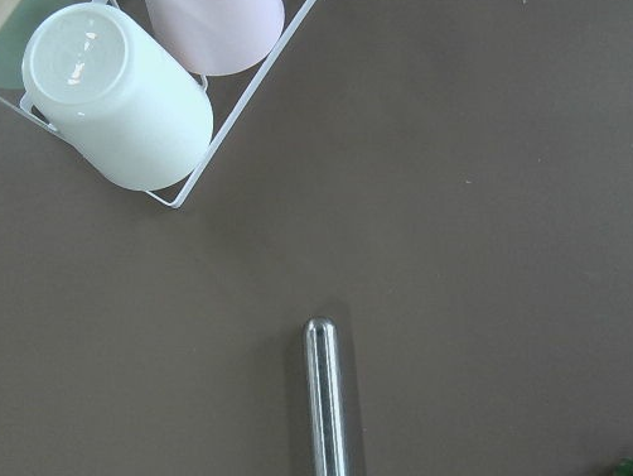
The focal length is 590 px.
Input: Is it the case that pixel (571, 261) lies farther from the camera than pixel (272, 29)?
Output: yes
Input: depth of pixel (578, 118)
Tell me briefly.
Output: Somewhere near 41.1 centimeters.
Input: What's the camera's distance to pixel (576, 457)? Tell me briefly.
Output: Looks like 39.1 centimeters.
Input: Pick the nearer of pixel (8, 49) and pixel (264, 260). Tell me briefly.
Output: Pixel (8, 49) is the nearer one.
Input: What depth does the camera see pixel (450, 384) at? Tell me briefly.
Output: The depth is 39.6 centimeters.
Input: Distance from pixel (8, 49) to pixel (450, 384)? Tell me briefly.
Output: About 33.0 centimeters.
